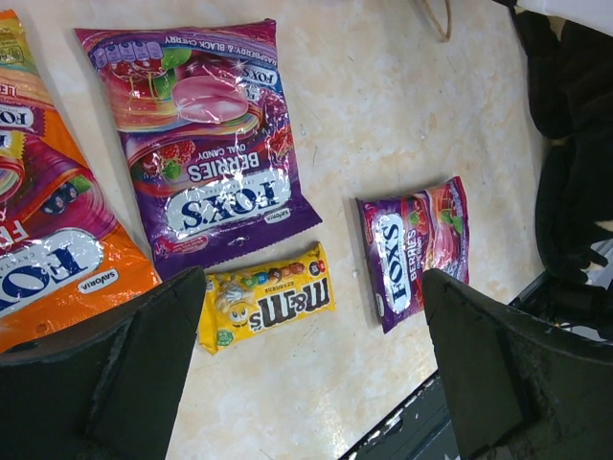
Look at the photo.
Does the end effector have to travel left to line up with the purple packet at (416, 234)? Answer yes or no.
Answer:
no
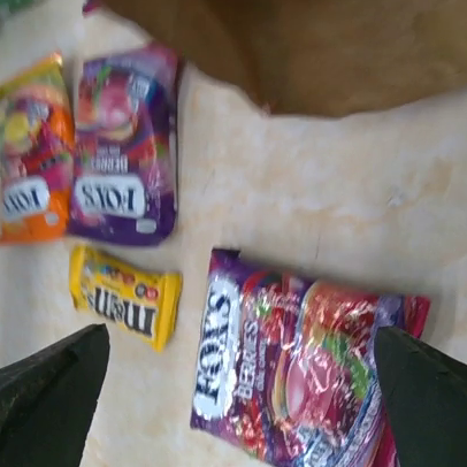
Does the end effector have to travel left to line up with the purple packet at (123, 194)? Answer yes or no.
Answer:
yes
